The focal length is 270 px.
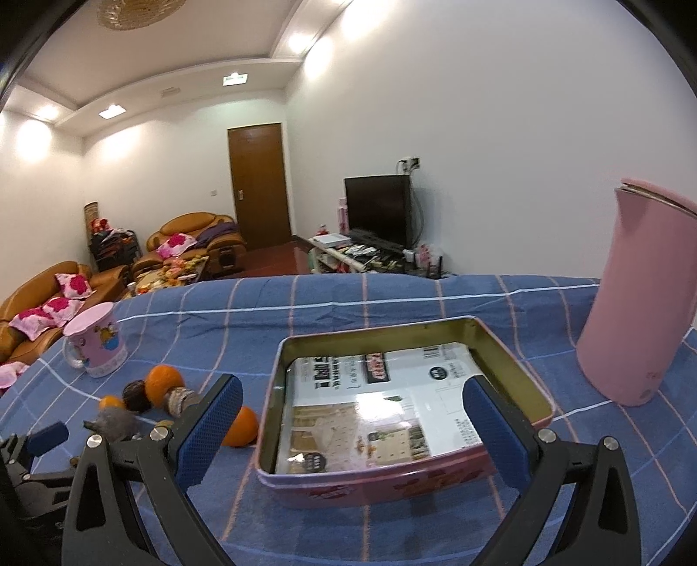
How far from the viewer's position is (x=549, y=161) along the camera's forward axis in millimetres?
738

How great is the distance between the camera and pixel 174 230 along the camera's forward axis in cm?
311.0

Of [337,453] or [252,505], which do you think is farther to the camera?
[337,453]

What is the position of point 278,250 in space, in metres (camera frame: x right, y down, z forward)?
(-1.126, -0.767, 4.008)

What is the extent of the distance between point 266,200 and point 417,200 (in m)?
3.203

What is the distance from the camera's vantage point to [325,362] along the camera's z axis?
0.884ft

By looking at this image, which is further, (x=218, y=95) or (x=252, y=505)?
(x=218, y=95)

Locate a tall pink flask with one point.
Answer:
[632, 301]

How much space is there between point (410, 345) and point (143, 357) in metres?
0.367

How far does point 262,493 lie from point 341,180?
265.7 centimetres

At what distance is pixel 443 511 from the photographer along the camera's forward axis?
12.7 centimetres

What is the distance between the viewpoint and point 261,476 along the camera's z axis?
123 mm

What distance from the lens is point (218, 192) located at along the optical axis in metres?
3.585

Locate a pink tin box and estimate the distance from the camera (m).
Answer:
(505,362), 0.206 m

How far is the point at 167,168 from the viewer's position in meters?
3.041

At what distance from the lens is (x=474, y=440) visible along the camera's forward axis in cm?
17.3

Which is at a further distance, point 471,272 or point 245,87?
point 245,87

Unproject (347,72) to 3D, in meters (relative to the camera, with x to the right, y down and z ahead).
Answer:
(-0.031, -2.061, 1.780)

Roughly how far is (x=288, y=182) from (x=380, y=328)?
442.9cm
